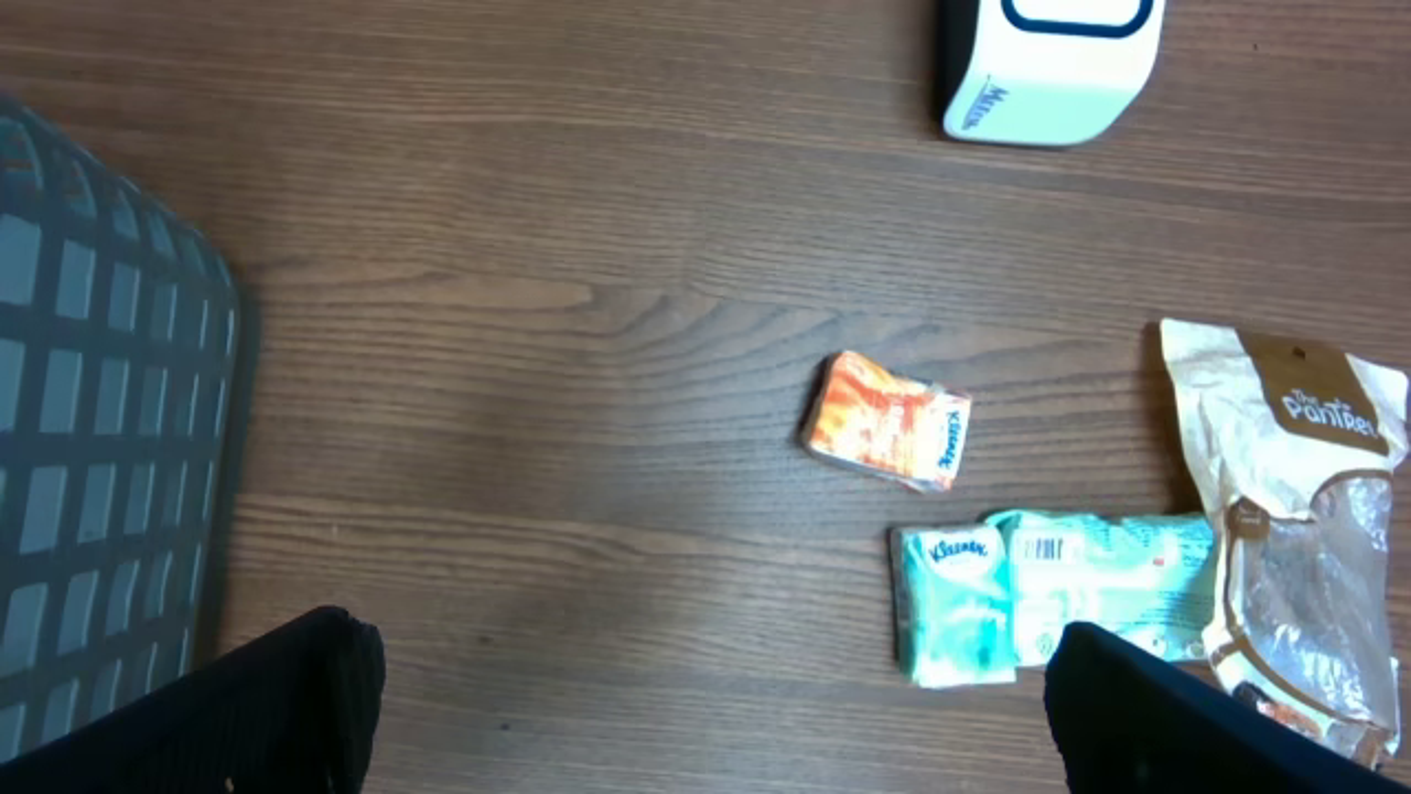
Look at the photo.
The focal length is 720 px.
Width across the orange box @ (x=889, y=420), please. approximately 5.0 centimeters
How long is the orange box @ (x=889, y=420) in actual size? approximately 7.5 centimeters
